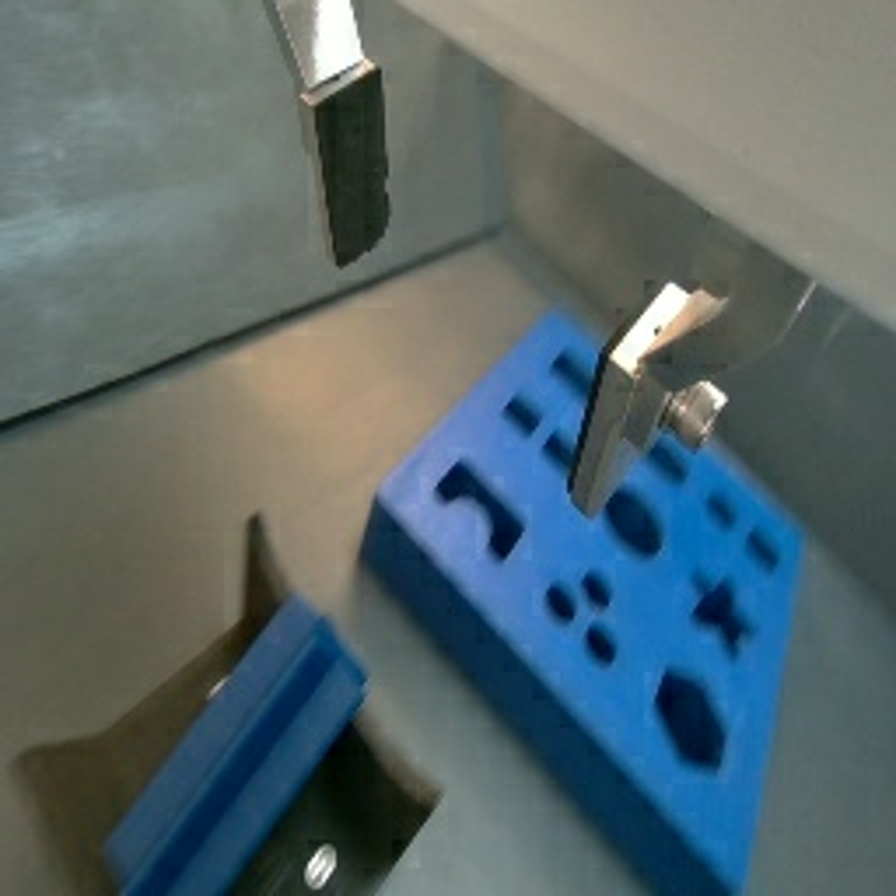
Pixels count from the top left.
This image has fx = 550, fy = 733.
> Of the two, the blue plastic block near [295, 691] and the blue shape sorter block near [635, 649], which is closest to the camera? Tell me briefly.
Closer: the blue plastic block
